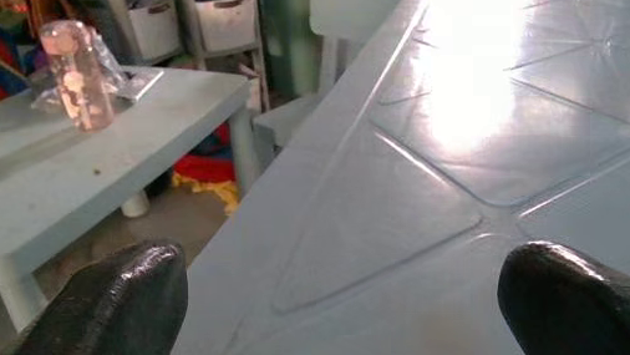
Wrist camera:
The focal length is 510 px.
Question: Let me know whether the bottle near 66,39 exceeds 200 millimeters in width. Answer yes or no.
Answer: no

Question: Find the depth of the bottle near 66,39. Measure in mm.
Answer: 884 millimeters

